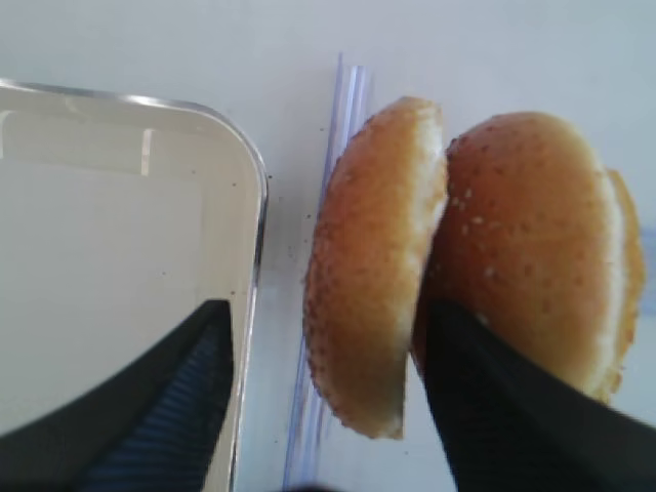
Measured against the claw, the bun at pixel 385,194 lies right.
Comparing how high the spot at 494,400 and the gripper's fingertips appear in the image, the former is lower.
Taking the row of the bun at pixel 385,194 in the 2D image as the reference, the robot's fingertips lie below it.
